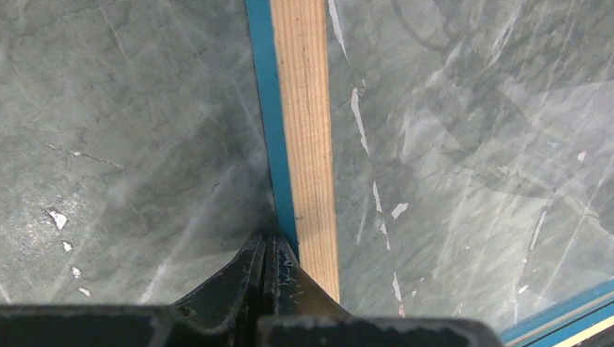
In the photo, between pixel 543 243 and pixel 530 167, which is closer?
pixel 530 167

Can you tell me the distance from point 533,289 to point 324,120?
216 millimetres

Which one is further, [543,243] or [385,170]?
[543,243]

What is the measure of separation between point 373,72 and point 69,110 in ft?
0.306

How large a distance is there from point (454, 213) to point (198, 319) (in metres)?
0.152

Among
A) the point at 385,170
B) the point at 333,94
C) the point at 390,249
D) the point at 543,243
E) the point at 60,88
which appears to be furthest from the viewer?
the point at 543,243

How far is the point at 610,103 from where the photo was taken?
20.3cm

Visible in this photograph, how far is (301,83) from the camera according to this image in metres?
0.125

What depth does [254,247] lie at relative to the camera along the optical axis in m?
0.119

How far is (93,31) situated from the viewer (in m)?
0.098

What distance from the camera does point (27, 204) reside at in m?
0.109

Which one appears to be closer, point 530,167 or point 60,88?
point 60,88

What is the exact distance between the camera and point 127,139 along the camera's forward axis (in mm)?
113

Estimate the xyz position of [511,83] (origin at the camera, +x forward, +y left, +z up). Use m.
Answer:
(0.167, -0.082, 0.036)

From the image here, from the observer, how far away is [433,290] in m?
0.218

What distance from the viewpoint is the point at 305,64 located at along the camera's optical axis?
4.85 inches

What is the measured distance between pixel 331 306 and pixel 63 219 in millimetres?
86

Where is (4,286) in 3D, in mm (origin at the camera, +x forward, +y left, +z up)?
(117, 94, -35)

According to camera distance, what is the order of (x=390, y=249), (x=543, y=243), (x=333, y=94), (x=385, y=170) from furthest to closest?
(x=543, y=243) > (x=390, y=249) > (x=385, y=170) > (x=333, y=94)

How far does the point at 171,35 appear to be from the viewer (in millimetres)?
106

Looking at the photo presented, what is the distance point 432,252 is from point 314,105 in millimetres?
110

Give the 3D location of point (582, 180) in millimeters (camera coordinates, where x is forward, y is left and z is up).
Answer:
(226, -151, -4)

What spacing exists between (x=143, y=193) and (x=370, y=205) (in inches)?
3.50
